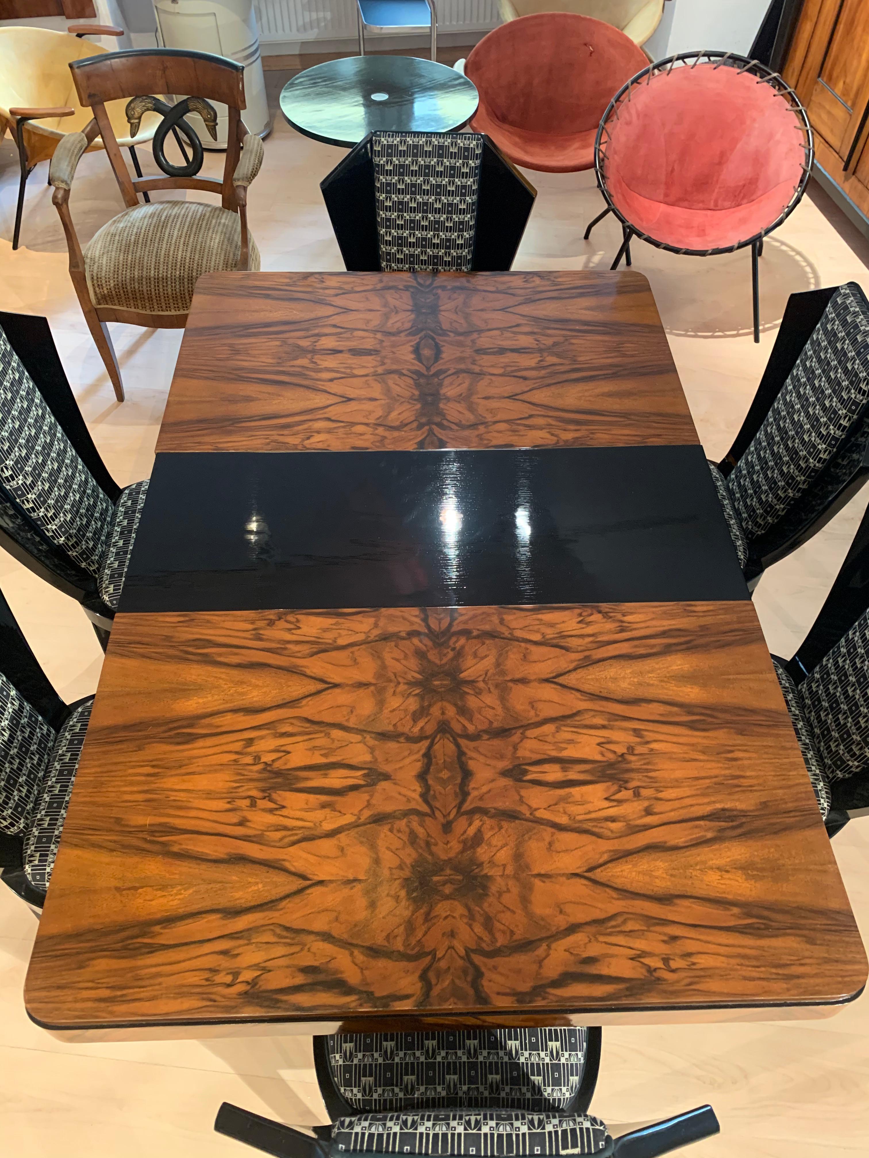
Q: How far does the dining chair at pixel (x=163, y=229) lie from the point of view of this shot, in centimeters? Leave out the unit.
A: 297.0
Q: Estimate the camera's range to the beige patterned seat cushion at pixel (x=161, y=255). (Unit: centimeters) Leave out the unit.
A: 292.5
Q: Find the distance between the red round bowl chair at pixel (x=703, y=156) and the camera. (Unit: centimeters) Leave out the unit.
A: 331.0
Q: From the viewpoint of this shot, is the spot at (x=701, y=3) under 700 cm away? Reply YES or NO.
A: YES
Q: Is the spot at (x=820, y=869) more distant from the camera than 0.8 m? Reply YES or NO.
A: YES
